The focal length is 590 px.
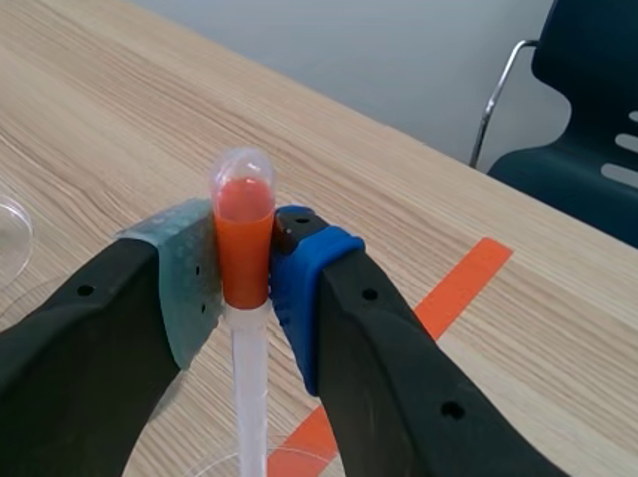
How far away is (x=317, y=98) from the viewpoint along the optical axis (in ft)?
1.556

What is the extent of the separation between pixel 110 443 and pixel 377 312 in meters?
0.041

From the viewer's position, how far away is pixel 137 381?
0.085 m

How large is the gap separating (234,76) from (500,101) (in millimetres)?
681

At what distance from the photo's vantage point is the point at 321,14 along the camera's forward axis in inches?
37.18

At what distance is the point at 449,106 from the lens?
105.0 centimetres

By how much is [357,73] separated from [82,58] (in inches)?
24.12

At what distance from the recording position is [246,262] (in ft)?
0.332

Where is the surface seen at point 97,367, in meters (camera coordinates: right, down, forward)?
(-0.028, 0.016, 0.073)

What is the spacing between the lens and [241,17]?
952 millimetres

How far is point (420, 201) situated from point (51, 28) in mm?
380

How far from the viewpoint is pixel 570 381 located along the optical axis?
0.292 m

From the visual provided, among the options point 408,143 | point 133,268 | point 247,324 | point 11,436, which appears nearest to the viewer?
point 11,436

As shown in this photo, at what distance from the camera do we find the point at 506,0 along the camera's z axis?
913mm

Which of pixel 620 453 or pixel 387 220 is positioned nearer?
pixel 620 453

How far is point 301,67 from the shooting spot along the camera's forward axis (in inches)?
39.98

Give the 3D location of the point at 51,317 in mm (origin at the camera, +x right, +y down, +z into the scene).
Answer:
(-32, 9, 69)

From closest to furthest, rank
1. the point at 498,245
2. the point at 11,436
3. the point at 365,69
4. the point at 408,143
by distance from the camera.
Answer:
1. the point at 11,436
2. the point at 498,245
3. the point at 408,143
4. the point at 365,69

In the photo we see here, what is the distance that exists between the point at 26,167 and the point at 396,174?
0.246 metres

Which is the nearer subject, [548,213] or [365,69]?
[548,213]

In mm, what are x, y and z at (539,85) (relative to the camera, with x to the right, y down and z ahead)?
(376, -262, 992)

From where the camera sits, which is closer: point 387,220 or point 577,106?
point 387,220

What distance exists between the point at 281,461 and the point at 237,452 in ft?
0.063
